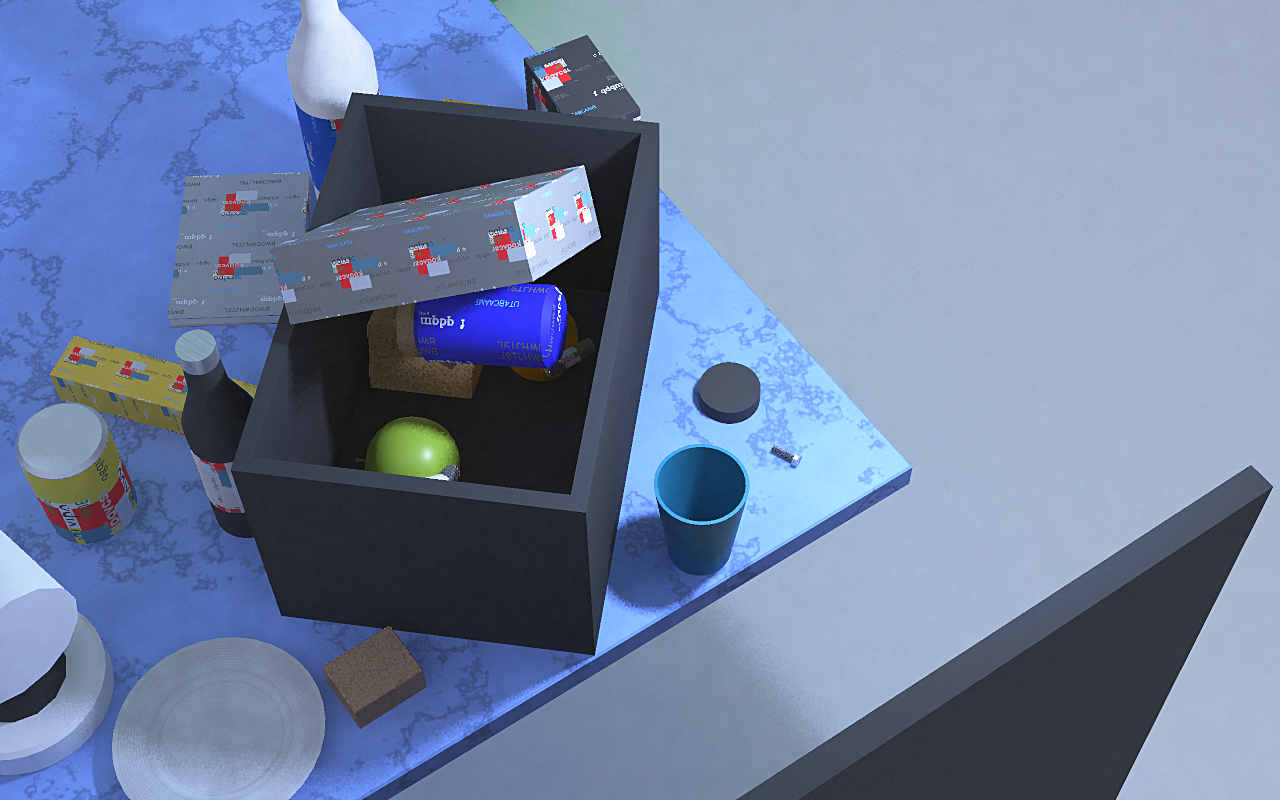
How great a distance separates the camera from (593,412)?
137.2 centimetres

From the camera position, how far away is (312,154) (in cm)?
169.2

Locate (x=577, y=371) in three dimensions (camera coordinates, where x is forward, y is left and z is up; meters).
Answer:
(1.661, 0.056, 0.025)

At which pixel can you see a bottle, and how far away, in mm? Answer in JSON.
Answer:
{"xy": [214, 426], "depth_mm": 1444}

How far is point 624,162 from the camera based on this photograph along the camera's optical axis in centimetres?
156.4

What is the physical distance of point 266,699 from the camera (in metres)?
1.48

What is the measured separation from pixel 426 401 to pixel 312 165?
0.25 meters

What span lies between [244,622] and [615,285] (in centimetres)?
41.5

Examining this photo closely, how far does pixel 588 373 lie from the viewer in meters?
1.66

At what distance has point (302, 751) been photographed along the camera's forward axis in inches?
56.87

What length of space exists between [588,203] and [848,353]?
1258 mm

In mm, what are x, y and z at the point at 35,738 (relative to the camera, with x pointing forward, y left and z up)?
(1428, 463, -259)

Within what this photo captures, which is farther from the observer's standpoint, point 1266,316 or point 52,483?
point 1266,316

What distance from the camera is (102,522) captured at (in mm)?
1544

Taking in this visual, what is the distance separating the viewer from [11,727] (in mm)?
1433

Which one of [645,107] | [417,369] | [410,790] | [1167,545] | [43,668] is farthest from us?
[645,107]

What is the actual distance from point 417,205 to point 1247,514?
25.83 inches

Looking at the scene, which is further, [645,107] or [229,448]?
[645,107]

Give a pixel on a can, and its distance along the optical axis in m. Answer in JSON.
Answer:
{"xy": [76, 473], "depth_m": 1.481}
